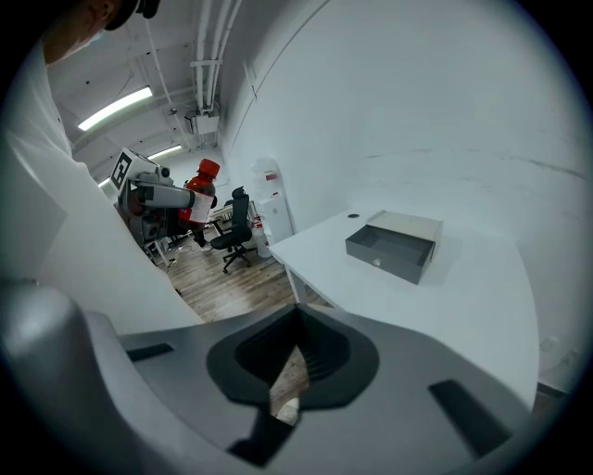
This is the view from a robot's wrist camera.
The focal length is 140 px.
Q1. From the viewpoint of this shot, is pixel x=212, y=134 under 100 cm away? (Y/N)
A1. N

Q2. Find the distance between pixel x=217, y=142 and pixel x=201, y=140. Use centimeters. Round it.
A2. 57 cm

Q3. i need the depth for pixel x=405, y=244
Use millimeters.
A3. 371 mm

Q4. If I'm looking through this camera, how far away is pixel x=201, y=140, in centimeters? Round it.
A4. 315 cm

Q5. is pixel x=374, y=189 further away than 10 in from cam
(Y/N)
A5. Y

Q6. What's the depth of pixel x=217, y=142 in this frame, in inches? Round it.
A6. 143 in

